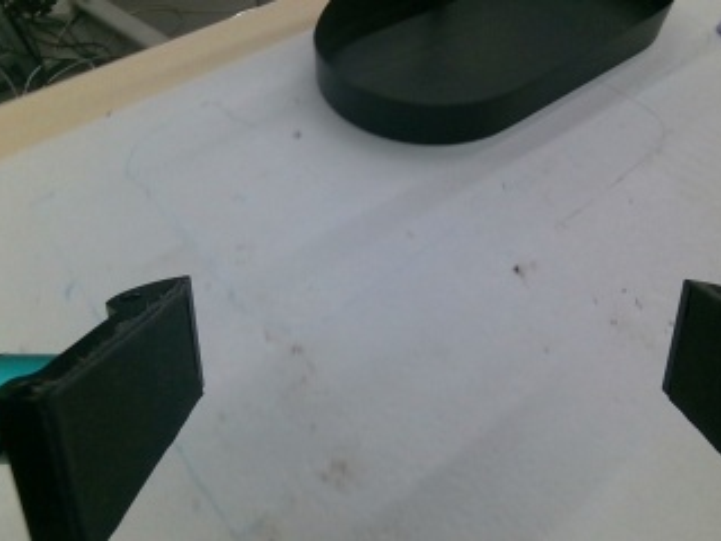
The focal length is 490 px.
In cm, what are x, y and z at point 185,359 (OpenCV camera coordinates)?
(-3.0, 1.5, 8.6)

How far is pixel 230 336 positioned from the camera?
0.219m

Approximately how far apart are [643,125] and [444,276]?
0.186 metres

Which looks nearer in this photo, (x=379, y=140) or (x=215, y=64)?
(x=379, y=140)

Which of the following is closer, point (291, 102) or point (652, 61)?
point (291, 102)

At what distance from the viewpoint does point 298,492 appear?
181 millimetres

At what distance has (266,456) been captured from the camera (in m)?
0.189

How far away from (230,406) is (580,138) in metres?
0.254

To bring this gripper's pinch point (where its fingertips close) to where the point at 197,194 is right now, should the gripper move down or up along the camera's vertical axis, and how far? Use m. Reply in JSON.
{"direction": "up", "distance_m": 0.048}

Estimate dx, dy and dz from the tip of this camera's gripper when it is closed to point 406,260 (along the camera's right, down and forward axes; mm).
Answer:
(8, -11, 131)

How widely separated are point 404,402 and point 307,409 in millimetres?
40

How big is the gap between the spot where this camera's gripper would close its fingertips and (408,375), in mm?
103

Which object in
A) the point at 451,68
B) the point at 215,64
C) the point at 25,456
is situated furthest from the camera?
the point at 215,64

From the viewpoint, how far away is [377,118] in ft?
0.939

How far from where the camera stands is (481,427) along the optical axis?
0.638 feet

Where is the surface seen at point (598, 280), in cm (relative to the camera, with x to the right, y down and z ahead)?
(11.7, 0.5, 23.5)

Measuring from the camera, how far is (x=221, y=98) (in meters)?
0.320

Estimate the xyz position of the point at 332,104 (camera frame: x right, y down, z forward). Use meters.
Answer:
(-0.017, -0.105, 0.309)

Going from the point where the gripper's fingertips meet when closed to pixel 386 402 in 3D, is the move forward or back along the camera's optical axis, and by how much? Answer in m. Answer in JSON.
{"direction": "forward", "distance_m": 0.089}

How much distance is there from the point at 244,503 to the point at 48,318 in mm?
125

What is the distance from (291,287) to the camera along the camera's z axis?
0.768 ft

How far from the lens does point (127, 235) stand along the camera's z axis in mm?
253

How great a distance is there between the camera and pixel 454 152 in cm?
29.0

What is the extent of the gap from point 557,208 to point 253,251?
0.164m

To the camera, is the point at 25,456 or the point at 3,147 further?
the point at 3,147

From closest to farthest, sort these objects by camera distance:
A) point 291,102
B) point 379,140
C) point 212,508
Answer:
point 212,508
point 379,140
point 291,102

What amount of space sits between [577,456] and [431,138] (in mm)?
187
